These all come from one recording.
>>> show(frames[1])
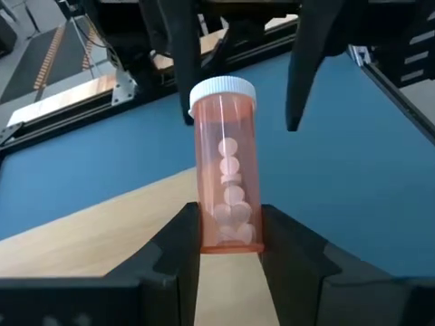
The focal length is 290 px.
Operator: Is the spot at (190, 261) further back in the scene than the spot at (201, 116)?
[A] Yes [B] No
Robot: B
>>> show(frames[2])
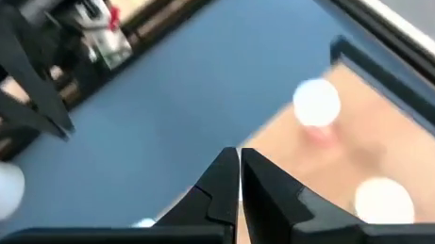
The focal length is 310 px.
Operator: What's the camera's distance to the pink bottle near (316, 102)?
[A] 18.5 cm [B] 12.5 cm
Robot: A
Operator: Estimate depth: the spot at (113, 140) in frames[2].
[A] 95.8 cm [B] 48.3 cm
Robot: B
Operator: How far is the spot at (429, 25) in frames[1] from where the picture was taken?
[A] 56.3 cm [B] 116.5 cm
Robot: A
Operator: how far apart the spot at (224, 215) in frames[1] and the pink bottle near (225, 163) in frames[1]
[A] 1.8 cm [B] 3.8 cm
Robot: A
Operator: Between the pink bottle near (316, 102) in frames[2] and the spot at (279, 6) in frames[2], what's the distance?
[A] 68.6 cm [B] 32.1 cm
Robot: B
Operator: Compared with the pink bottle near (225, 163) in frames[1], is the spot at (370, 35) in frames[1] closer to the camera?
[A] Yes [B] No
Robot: B
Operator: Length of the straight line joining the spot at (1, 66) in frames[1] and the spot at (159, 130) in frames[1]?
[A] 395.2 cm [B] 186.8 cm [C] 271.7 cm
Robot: A
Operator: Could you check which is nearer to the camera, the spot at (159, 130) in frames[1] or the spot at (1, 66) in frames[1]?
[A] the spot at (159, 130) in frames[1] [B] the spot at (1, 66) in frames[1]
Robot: A
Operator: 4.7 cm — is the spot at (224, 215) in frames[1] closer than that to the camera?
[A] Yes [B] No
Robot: B
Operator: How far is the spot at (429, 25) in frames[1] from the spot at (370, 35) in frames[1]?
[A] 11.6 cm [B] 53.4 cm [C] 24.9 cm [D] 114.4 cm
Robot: B
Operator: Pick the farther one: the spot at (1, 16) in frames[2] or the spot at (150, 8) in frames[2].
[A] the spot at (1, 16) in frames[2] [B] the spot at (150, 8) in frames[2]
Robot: B
